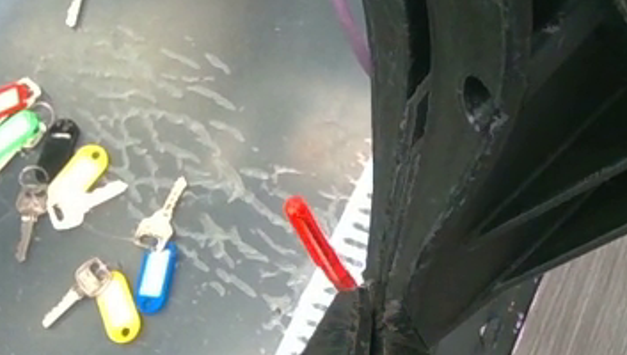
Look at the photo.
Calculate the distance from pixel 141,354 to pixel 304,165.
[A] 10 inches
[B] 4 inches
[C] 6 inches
C

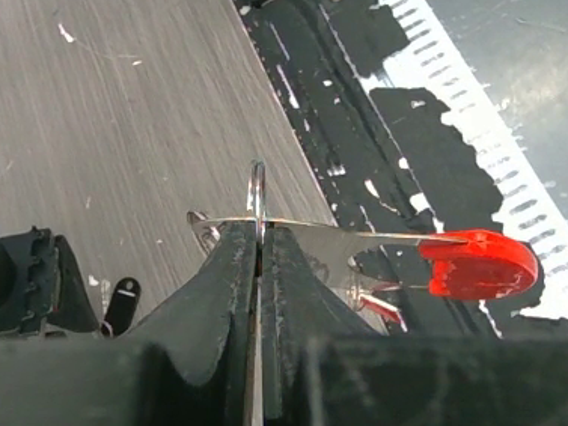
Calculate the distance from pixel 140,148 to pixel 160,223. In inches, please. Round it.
3 inches

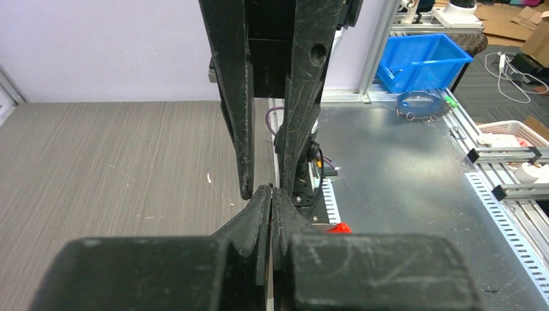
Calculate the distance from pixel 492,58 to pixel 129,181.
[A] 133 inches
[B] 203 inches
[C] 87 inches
A

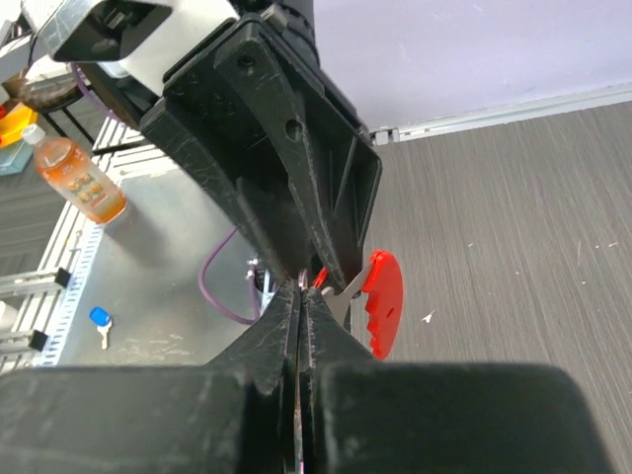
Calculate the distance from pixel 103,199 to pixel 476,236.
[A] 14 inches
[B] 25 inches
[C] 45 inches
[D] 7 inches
B

